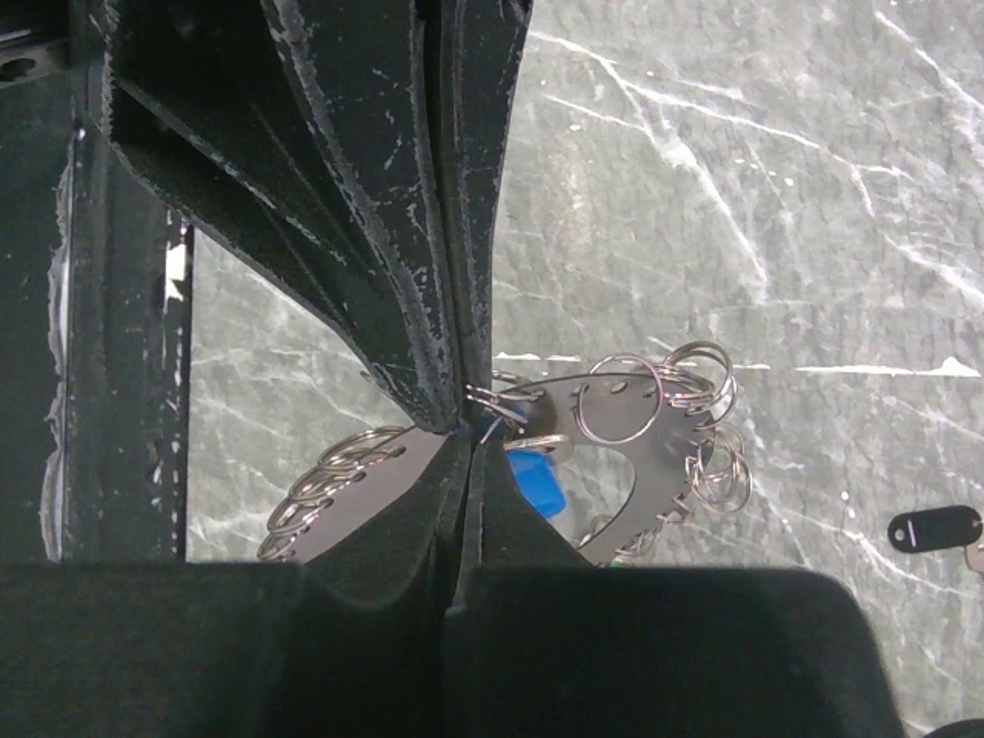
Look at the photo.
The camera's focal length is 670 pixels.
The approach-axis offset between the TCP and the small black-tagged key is 3.3 inches.
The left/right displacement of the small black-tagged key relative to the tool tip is 9.6 inches to the right.
